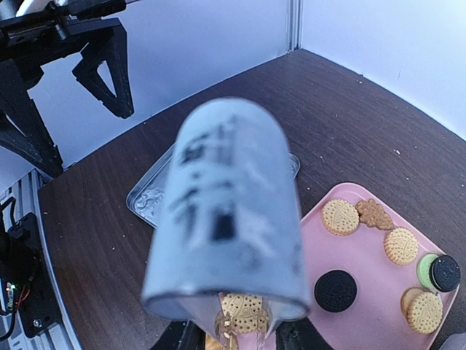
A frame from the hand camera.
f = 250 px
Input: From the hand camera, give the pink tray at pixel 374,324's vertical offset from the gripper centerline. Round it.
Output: Down by 6 inches.
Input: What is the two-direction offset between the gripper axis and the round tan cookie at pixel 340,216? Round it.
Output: Right by 5 inches, down by 3 inches.
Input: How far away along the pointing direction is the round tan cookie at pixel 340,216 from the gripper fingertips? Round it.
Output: 7 inches.
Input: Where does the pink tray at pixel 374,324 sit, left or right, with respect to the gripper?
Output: Right.
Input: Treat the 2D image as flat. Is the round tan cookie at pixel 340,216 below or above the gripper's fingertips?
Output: Above.
